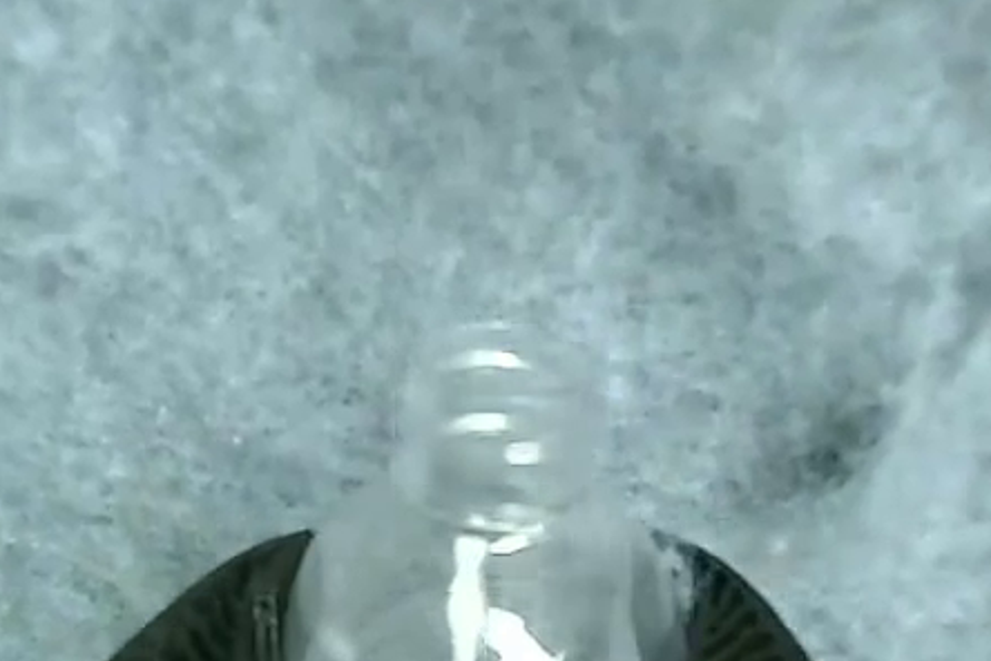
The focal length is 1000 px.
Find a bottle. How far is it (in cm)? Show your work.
Position in the image: (483, 621)
Endpoints: (289, 618), (681, 618)
Span in the image = 681 - 289 = 392 px
True span: about 4.4 cm
Depth = focal length * true span / span in the image = 1000 * 4.4 / 392 = 11.2 cm
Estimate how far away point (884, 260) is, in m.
0.112
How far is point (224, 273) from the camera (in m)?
0.116
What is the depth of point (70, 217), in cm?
11.4
